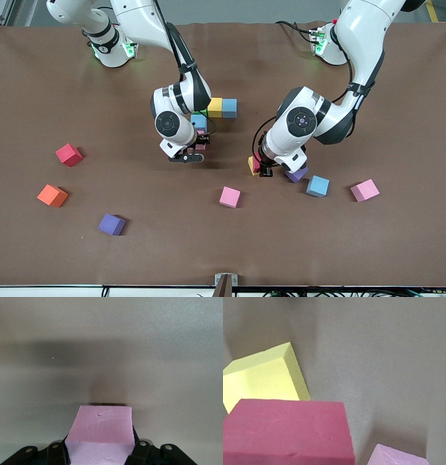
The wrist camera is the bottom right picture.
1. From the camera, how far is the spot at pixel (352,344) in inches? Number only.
11.1
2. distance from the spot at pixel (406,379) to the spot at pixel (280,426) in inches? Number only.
7.6
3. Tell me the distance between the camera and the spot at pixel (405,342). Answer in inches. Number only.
11.2
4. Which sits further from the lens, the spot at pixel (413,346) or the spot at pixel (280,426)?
spot at pixel (413,346)
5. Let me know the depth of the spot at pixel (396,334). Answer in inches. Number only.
11.1
